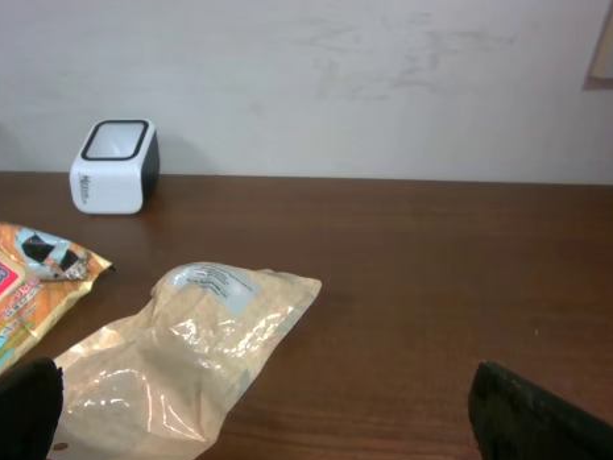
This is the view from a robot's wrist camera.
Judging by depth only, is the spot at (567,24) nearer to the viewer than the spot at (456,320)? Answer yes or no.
no
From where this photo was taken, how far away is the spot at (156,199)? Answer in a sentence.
The spot at (156,199) has a depth from the camera of 0.555 meters.
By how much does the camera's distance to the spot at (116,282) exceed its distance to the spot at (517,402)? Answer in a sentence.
Depth-wise, the spot at (116,282) exceeds the spot at (517,402) by 0.316 meters.
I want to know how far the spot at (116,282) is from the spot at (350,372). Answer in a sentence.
A straight line from the spot at (116,282) to the spot at (350,372) would be 0.235 meters long.
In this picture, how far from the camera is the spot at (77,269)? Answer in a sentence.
By my estimate, the spot at (77,269) is 0.361 meters from the camera.
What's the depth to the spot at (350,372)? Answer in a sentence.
The spot at (350,372) has a depth from the camera of 0.315 meters.
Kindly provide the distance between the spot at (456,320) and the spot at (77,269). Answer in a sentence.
The distance separating the spot at (456,320) and the spot at (77,269) is roughly 0.330 meters.
